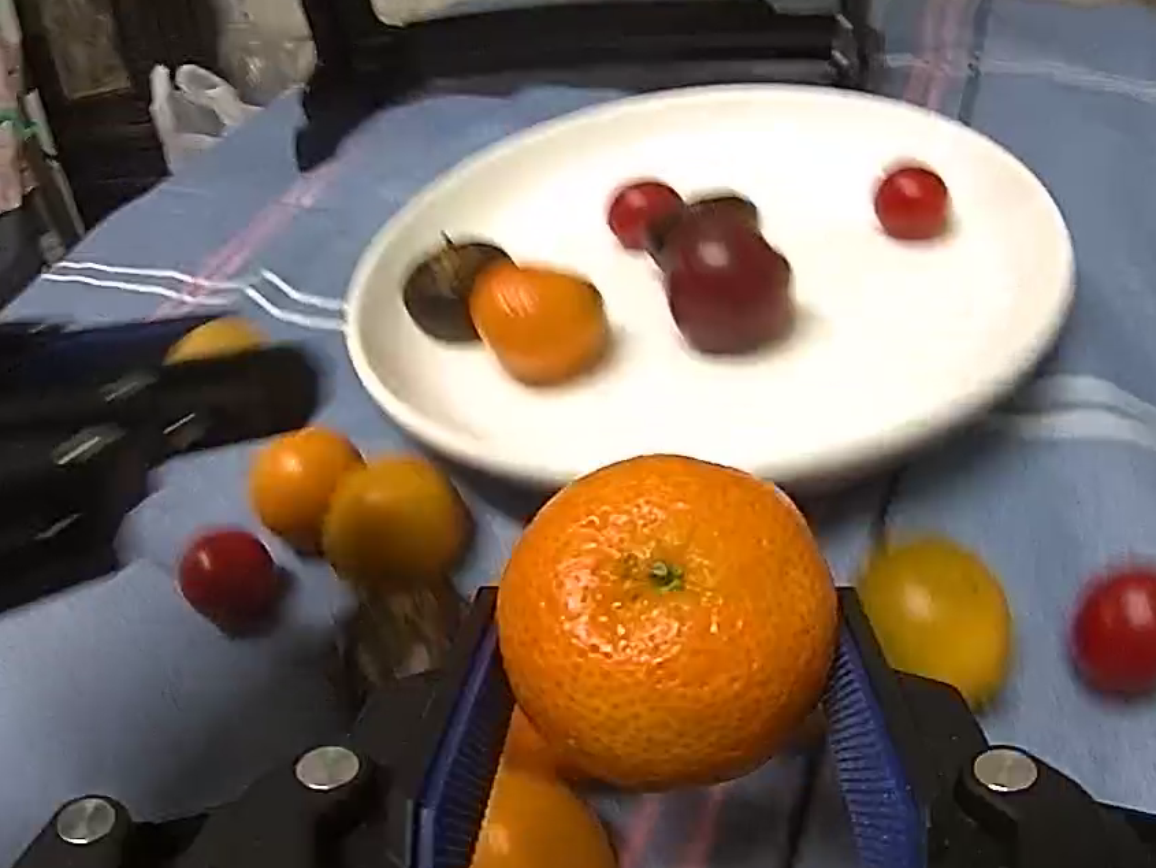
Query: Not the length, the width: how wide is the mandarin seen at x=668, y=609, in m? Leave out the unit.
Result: 0.042
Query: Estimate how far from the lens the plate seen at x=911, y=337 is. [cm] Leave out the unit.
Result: 27.5
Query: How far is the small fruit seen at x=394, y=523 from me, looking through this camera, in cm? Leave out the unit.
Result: 21.5
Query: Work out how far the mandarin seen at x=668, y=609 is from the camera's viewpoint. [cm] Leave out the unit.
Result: 9.4
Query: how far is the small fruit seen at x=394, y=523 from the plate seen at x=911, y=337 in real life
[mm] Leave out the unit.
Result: 174
